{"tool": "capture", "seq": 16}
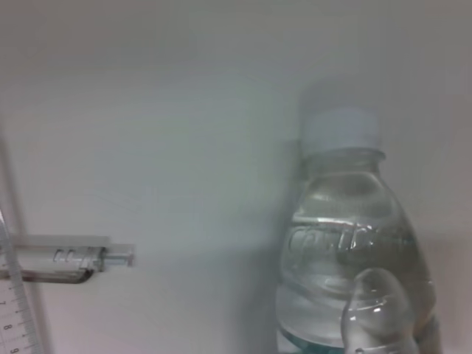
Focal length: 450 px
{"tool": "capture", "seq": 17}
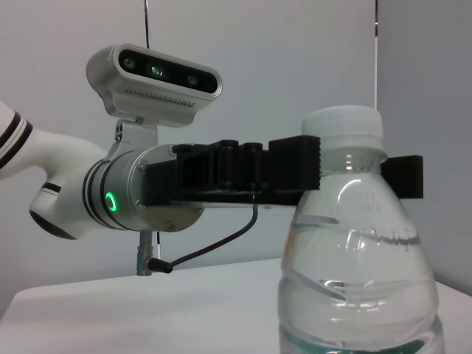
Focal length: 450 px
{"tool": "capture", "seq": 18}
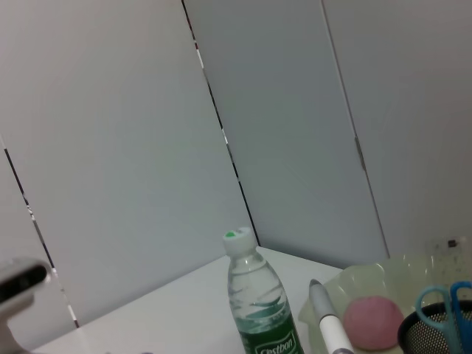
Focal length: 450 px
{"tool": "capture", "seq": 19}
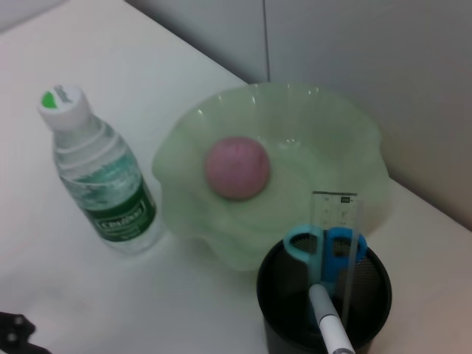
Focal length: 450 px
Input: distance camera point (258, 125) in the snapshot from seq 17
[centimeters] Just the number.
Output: 76.7
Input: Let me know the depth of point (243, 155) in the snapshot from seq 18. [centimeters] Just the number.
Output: 88.7
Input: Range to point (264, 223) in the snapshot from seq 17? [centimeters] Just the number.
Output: 79.1
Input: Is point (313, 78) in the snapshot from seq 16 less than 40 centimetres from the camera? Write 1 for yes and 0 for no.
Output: 1
